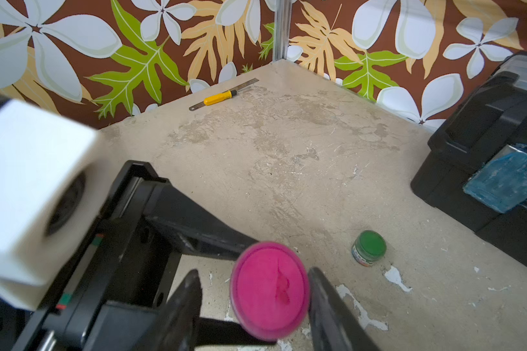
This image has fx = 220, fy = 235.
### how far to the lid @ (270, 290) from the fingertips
Distance is 1.0 centimeters.

